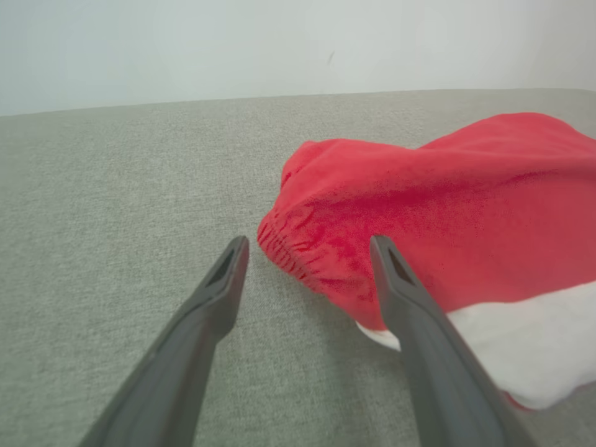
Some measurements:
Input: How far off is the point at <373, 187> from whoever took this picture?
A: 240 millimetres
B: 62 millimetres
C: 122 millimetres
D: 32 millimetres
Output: C
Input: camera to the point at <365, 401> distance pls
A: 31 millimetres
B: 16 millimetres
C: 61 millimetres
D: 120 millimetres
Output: D
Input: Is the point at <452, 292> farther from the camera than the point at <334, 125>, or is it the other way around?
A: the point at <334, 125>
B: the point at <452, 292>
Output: A
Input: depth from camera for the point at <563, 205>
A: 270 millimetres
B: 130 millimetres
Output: B
